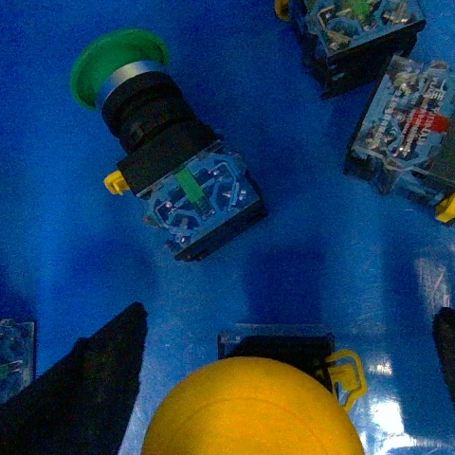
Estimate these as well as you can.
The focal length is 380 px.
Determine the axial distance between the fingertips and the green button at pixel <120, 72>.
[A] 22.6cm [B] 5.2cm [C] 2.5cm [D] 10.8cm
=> B
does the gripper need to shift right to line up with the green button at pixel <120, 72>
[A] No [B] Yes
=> A
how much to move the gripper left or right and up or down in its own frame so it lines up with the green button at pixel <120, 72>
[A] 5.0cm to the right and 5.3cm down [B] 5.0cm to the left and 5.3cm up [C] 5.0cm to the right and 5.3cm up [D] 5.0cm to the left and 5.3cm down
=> B
